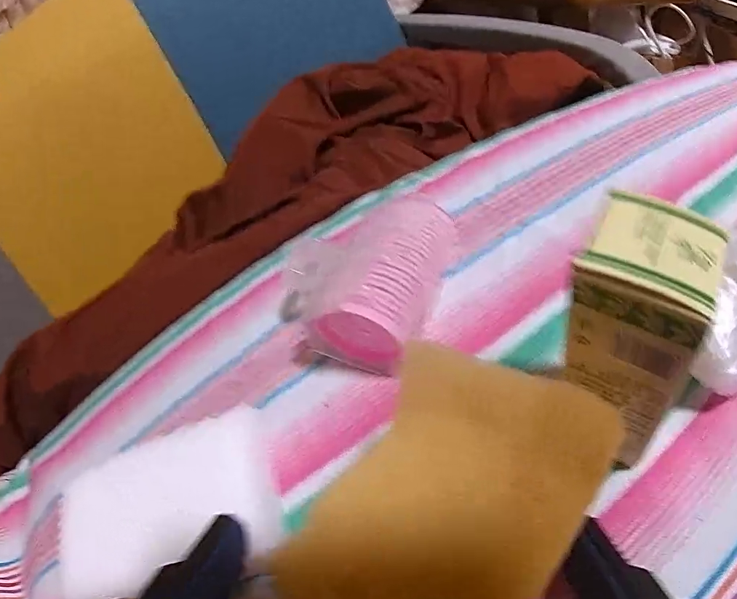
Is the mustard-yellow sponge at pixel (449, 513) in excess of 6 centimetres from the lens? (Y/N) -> Y
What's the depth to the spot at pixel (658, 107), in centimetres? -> 25.4 centimetres
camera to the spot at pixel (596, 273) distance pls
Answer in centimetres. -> 7.5 centimetres
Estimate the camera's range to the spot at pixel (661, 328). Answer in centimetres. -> 7.1 centimetres
